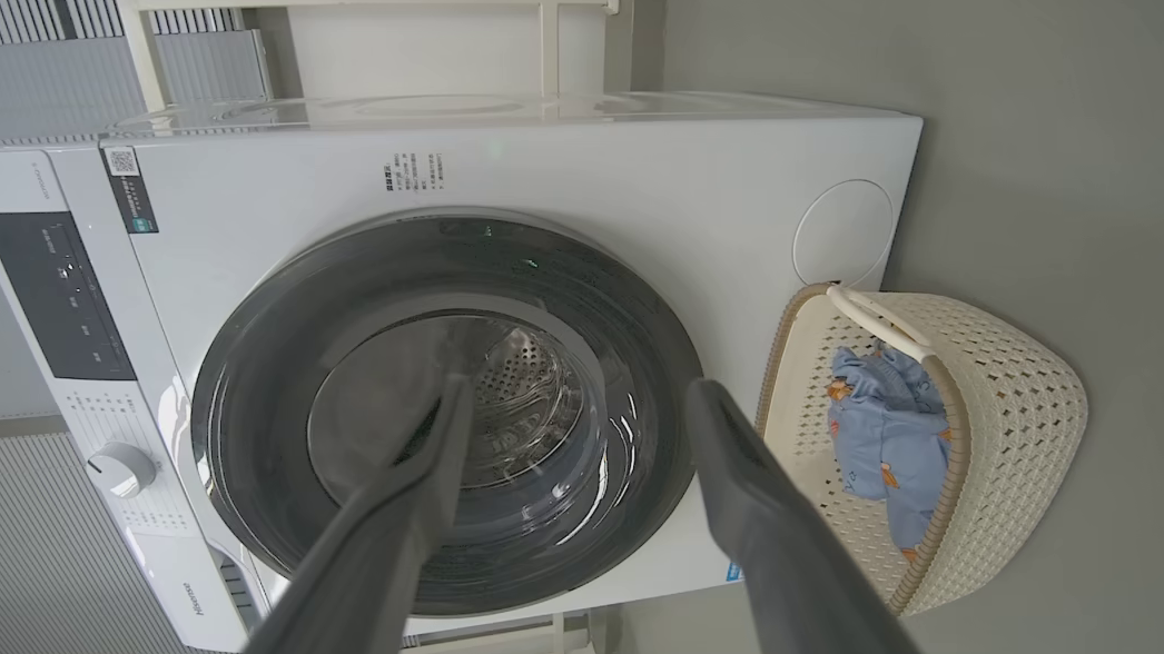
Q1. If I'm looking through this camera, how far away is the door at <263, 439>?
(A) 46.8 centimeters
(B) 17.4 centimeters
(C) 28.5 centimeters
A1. A

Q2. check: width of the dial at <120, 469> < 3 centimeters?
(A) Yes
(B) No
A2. B

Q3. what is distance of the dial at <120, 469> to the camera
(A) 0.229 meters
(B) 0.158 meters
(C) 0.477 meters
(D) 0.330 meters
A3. C

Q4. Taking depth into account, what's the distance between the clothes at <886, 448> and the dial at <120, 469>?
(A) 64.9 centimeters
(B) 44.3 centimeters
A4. A

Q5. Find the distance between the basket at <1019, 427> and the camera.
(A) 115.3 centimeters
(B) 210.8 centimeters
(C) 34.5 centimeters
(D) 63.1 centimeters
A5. C

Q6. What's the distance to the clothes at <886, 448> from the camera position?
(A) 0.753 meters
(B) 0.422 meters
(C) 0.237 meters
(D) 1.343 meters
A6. B

